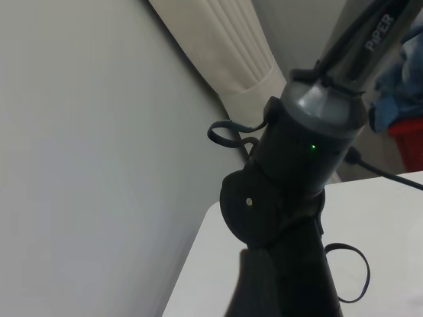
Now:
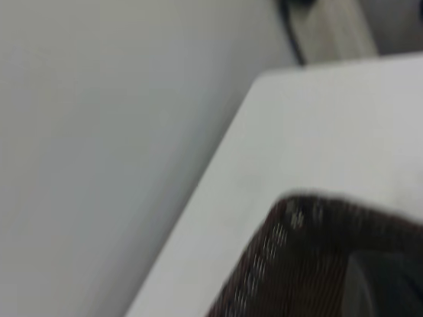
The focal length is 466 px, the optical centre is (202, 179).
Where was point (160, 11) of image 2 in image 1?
[91, 176]
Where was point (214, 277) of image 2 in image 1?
out of view
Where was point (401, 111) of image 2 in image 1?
[359, 262]
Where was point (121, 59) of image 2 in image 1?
[46, 236]
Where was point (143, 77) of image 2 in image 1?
[75, 249]
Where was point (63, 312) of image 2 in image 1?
out of view
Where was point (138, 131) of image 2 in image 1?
[72, 312]
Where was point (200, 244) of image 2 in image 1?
out of view
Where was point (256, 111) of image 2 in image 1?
[206, 269]
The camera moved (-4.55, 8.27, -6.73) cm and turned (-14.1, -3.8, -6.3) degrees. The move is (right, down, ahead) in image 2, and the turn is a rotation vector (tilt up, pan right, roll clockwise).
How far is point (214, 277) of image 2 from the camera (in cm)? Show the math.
Same point in image 1: out of view, so can't triangulate
Depth by eye: about 69.2 cm
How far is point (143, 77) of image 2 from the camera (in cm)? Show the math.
Same point in image 1: (75, 249)
Lens distortion: small
Without the rotation = (75, 249) rotated by (14.1, 3.8, 6.3) degrees = (108, 121)
Shift in y = 121 - 77 = 44 px
Pixels from centre = 121 - 179 = -58 px
Depth = (focal length * move down - pixels from centre * move ahead) / shift = (466 * 8.27 - (-58) * (-6.73)) / 44 = (3853.82 - 390.34) / 44 = 3463.48 / 44 = 78.7 cm
